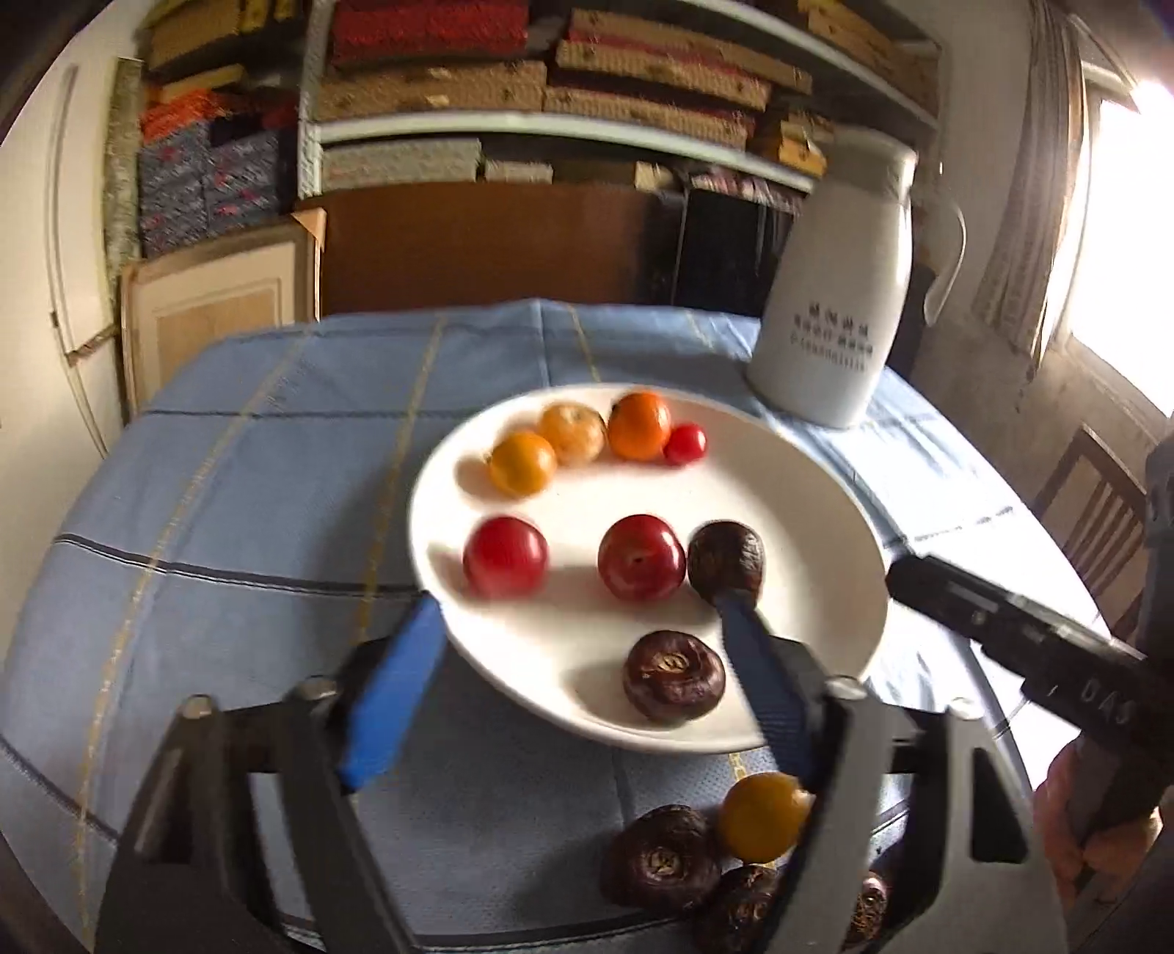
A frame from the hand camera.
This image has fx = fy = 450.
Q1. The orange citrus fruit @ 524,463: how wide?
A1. Somewhere near 0.037 m.

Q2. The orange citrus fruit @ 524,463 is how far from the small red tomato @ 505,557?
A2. Best guess: 0.071 m.

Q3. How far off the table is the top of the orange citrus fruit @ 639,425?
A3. It reaches 0.050 m.

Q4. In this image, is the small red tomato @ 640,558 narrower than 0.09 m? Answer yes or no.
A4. Yes.

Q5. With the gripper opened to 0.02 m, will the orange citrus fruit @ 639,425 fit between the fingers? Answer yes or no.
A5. No.

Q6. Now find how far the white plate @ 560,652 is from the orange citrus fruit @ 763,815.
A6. It's about 0.108 m.

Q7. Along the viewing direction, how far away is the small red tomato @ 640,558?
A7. Somewhere near 0.188 m.

